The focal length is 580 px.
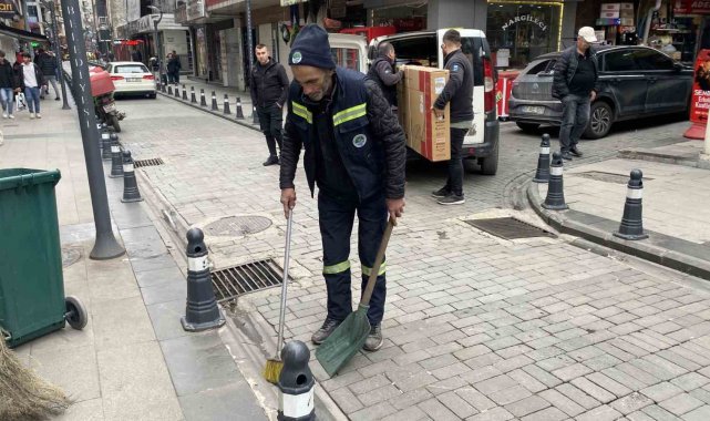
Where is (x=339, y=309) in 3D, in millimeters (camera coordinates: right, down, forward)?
(-102, 651, 3844)

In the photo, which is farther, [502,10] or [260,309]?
[502,10]

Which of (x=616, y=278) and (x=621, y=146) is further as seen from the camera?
(x=621, y=146)

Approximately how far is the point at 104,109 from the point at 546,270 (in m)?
12.1

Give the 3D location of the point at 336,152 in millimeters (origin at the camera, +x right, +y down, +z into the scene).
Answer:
(-111, -342, 3443)

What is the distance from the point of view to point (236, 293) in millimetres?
4863

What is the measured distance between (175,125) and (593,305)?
14.0 meters

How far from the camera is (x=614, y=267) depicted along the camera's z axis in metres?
5.15

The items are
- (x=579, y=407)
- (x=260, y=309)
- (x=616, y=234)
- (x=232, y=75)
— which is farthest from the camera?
(x=232, y=75)

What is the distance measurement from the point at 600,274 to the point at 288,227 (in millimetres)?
2886

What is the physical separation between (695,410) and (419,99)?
15.4 feet

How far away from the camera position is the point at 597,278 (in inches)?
193

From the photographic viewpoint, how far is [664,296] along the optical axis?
4.55m

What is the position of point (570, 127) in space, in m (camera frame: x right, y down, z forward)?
(3.35, -1.28, 9.09)

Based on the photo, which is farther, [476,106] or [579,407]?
[476,106]

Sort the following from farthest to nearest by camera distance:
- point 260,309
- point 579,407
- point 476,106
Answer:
1. point 476,106
2. point 260,309
3. point 579,407

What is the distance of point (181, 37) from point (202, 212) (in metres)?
43.1

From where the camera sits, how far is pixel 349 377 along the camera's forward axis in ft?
11.5

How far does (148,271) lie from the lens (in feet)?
17.2

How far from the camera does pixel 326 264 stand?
376 cm

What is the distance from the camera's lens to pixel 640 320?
4.12 m

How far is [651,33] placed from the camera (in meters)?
15.5

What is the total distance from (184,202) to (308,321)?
4.15 meters
